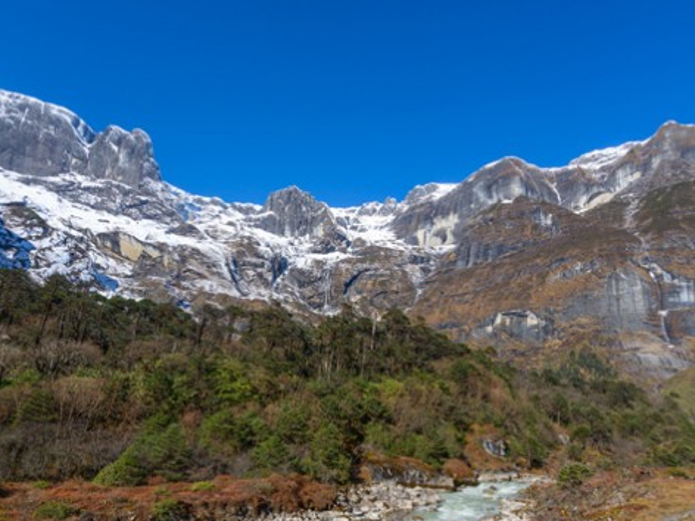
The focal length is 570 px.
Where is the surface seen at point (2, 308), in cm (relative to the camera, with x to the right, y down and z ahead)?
(-4090, 565, 6560)

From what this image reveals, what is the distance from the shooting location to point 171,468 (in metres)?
40.6

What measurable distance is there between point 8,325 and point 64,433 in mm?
29531

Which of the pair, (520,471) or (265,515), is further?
(520,471)

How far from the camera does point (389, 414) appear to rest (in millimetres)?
63191

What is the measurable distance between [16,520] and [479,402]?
6050 centimetres

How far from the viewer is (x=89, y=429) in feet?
144

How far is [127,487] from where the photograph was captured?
3628 cm

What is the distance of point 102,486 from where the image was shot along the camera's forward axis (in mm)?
35823

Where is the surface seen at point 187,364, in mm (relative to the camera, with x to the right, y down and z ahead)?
(-15740, 10126, 54987)

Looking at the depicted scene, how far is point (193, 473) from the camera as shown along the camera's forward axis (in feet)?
137

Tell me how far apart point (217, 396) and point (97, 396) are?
35.7 ft

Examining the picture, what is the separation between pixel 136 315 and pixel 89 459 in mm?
42184

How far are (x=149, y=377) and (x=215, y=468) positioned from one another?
1104 centimetres

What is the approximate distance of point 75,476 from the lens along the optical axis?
37989mm

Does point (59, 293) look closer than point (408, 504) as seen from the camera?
No

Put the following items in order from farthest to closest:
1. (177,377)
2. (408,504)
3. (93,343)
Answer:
(93,343) > (177,377) > (408,504)

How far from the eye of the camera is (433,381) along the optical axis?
76817 millimetres

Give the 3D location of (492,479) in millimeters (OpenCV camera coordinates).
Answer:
(14767, 22514, 59373)

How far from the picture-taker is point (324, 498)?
3908cm

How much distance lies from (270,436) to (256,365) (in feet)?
58.2

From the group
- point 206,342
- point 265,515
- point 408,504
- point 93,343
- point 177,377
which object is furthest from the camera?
point 206,342

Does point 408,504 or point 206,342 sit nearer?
point 408,504
